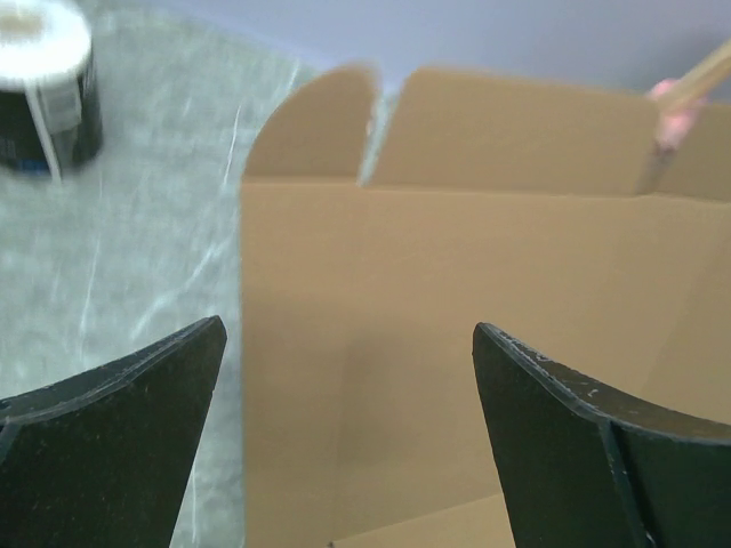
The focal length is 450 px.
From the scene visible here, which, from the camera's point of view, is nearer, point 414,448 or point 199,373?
point 199,373

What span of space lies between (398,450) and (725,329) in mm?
248

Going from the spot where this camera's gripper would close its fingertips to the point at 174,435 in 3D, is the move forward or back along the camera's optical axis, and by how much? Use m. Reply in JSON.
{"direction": "back", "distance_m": 0.037}

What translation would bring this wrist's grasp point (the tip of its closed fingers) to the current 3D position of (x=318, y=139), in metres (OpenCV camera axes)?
(-0.014, -0.077, 0.043)

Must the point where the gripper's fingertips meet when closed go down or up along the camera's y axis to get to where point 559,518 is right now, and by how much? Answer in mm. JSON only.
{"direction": "down", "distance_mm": 28}

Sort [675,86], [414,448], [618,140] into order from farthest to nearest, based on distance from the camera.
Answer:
[675,86] > [414,448] > [618,140]

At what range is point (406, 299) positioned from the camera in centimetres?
24.9

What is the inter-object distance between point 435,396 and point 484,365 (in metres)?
0.160

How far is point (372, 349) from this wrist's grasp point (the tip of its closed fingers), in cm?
10.8

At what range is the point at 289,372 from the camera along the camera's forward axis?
0.776 feet

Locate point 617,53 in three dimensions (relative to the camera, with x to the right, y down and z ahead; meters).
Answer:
(0.346, -0.306, 0.604)

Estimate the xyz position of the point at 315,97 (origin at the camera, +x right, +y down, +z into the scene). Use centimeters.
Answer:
(-2.0, -7.3, 18.3)

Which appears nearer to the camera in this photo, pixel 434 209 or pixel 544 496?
pixel 544 496

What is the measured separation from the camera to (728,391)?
1.111 ft

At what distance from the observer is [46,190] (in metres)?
0.369

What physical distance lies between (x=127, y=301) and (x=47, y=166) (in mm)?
131

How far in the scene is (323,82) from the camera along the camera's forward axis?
0.592 ft

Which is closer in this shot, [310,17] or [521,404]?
[521,404]

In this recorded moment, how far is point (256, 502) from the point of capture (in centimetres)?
26.5

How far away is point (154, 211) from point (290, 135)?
26.4cm

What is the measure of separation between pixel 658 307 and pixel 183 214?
391 mm

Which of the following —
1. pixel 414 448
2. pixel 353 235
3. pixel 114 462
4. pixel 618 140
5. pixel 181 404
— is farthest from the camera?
pixel 414 448

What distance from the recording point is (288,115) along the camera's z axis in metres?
0.183

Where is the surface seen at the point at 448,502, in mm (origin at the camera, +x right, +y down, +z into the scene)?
(65, 174, 342)

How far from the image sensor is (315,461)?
27.1cm

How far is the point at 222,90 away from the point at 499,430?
49.6 cm

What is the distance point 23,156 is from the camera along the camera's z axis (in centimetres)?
34.8
